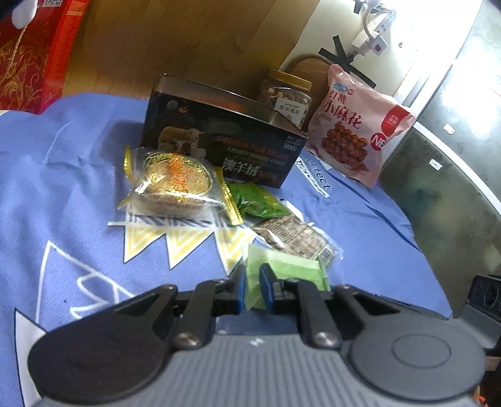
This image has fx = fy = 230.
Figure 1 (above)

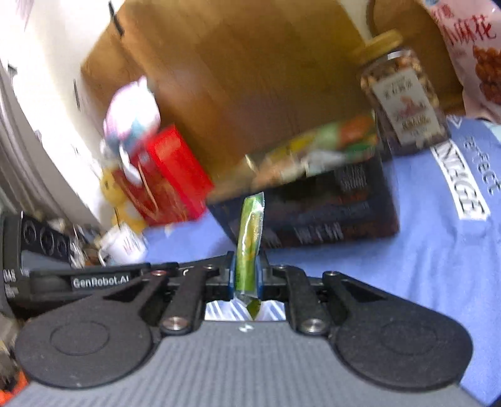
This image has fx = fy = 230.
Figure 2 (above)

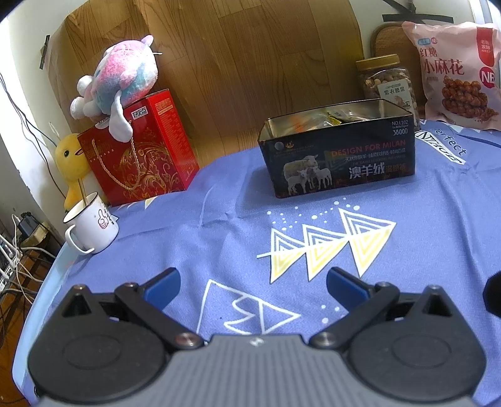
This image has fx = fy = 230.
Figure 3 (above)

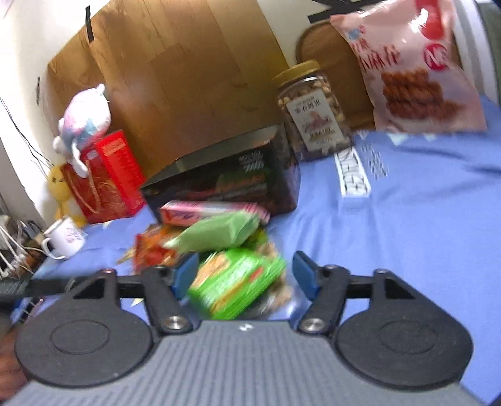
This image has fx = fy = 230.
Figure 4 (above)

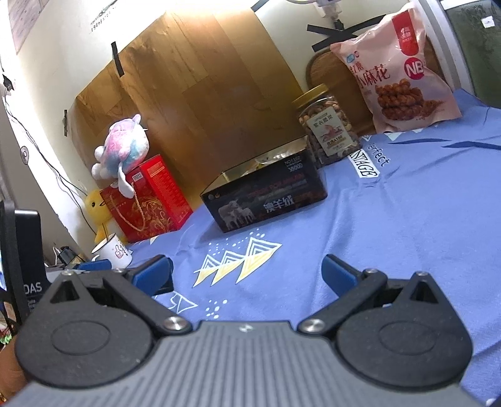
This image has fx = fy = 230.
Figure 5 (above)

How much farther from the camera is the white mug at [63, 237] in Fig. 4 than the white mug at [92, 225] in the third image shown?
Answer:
0.093 m
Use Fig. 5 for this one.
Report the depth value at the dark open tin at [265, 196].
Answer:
0.371 m
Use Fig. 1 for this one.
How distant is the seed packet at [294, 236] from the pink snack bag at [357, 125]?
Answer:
0.353 m
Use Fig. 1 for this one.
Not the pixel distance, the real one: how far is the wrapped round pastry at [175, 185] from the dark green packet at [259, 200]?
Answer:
0.104 m
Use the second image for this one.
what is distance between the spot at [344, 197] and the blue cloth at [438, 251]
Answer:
0.092 m
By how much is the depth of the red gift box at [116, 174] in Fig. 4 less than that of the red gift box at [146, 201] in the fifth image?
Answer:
0.102 m
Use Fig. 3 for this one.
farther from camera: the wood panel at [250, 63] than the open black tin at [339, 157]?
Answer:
Yes
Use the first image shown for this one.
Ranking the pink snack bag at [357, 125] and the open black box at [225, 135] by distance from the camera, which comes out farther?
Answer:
The pink snack bag
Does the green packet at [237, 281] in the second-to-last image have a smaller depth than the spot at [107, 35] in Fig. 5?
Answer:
Yes
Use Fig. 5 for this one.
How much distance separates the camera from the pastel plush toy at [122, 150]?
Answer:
0.508 m
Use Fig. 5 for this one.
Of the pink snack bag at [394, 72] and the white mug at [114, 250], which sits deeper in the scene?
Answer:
The white mug
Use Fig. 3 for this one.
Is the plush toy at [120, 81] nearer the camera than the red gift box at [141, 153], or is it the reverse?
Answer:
The plush toy
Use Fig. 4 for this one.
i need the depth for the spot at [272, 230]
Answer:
0.246 m
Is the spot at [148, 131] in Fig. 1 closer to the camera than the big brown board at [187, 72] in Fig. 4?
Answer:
Yes
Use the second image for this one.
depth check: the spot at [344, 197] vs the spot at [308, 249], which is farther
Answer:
The spot at [308, 249]
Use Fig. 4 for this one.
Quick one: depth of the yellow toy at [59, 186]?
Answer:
0.518 m
